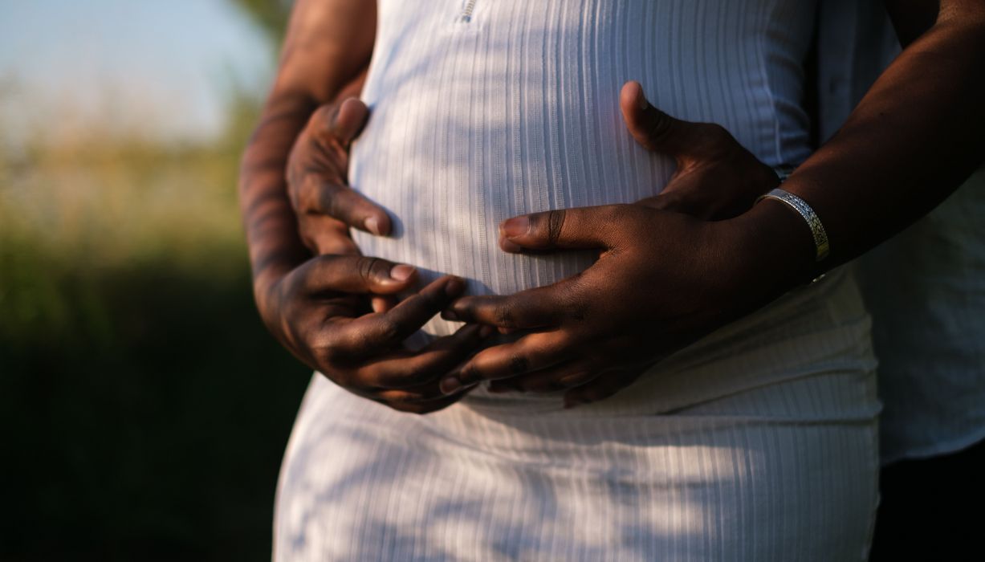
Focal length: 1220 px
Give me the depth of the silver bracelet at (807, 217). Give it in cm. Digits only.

64.2

